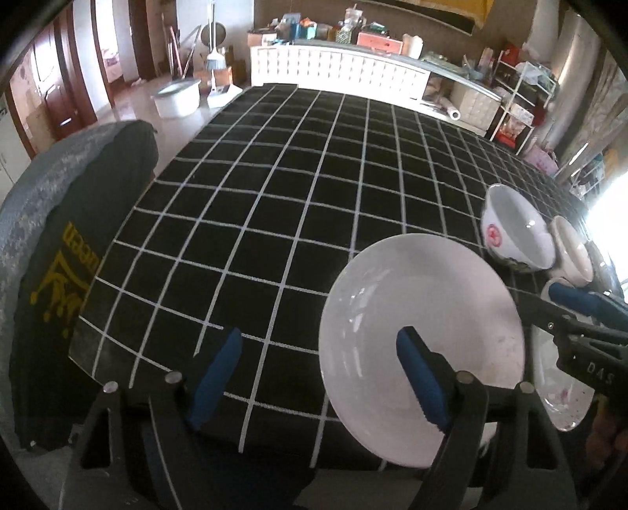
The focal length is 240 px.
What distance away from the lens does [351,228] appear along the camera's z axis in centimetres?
23.3

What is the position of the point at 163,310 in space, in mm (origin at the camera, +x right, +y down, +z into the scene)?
(-132, 41, 173)

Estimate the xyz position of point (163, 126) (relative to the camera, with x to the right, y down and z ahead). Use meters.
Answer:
(-0.962, -0.850, 1.099)

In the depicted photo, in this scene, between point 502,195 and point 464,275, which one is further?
point 502,195

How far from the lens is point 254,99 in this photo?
37.9 cm

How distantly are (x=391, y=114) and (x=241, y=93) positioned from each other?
308 mm

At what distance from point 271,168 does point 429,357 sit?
260mm

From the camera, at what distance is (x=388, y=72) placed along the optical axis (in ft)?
3.68

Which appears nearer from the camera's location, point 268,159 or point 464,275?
point 464,275

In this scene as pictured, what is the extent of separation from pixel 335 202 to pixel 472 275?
15.5cm

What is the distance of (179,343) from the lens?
0.532 feet

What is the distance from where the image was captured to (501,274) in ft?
0.73

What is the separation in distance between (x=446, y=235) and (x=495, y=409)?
0.737 ft

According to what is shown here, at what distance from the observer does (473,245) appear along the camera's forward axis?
240mm

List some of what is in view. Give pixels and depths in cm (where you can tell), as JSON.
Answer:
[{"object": "metal shelf rack", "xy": [522, 106]}, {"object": "black checked table", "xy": [294, 196], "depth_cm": 24.8}, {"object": "plain white plate", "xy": [424, 334]}, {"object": "white bowl", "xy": [518, 232], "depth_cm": 22.9}, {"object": "dark grey cover", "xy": [59, 243]}, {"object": "white low cabinet", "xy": [342, 71], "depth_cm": 117.2}]

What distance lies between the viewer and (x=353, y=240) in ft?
0.74

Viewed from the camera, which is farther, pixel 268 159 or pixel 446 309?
pixel 268 159

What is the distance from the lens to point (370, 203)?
0.25m
